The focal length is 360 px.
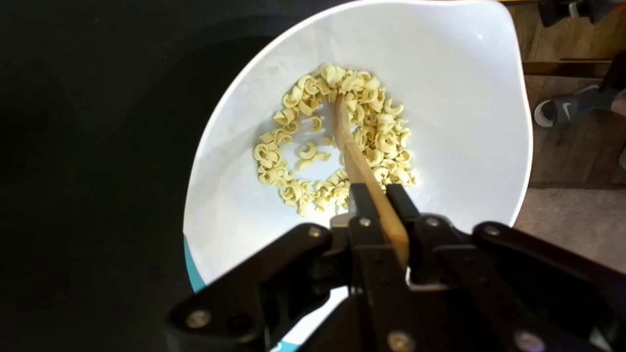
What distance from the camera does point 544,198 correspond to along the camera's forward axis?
61.61 inches

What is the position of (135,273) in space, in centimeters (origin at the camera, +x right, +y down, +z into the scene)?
(-21.2, 11.4, 42.3)

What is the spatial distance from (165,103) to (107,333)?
0.295m

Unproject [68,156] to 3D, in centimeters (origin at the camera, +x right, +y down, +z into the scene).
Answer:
(-24.9, -2.1, 36.3)

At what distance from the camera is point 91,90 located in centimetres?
34.8

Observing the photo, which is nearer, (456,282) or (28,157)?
(456,282)

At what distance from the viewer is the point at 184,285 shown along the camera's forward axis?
1.459ft

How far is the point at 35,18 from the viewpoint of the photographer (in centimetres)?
31.8

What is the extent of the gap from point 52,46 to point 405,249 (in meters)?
0.367

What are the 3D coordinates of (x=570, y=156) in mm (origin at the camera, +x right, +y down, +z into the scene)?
(1075, -87, 1516)

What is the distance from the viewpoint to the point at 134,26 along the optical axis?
1.110ft

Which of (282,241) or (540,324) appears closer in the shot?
(540,324)

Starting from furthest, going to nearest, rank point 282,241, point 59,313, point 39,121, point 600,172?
point 600,172
point 59,313
point 39,121
point 282,241

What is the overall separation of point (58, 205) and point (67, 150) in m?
0.062

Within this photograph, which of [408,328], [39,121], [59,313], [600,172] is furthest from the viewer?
[600,172]

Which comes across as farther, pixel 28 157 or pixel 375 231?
pixel 28 157

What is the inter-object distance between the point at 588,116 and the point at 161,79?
1682 millimetres

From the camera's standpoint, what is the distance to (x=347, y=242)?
0.123 metres

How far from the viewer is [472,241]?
4.72 inches

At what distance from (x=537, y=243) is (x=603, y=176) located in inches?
75.58

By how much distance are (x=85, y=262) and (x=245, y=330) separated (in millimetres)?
403

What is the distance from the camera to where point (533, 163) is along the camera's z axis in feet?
4.881

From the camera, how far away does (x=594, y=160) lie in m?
1.556
